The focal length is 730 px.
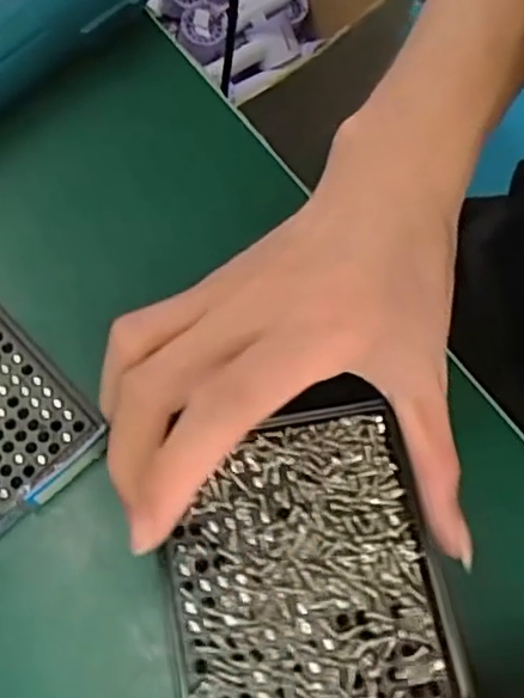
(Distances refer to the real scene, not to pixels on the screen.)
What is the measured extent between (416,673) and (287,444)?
81 millimetres

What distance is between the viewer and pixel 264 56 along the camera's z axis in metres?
1.045

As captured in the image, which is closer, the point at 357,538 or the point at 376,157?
the point at 357,538

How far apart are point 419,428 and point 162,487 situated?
9.2cm

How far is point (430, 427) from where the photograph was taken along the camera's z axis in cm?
25.3

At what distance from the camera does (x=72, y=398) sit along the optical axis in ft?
0.888

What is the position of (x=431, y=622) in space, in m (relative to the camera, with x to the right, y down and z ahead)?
(0.053, 0.087, 0.250)

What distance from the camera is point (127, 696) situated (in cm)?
27.4

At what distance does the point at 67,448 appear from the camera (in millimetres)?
267

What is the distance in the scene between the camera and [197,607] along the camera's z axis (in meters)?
0.244

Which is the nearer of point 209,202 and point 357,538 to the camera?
point 357,538

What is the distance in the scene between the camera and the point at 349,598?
24.9 cm

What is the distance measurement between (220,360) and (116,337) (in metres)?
0.036

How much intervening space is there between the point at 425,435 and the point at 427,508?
0.079 ft

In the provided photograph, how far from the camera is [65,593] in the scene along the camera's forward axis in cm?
27.8

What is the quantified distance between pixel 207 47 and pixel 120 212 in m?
0.770

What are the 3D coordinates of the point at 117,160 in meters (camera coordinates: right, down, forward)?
(-0.069, -0.091, 0.340)

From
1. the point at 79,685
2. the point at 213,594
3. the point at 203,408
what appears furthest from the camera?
the point at 79,685

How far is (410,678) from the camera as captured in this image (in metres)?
0.245

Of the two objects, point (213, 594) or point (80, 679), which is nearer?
point (213, 594)

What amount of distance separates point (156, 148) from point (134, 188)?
0.022 m

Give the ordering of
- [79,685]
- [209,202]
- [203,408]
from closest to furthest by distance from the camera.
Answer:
[203,408] < [79,685] < [209,202]

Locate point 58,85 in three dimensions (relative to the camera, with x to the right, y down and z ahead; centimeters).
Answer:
(-9.1, -11.9, 31.3)
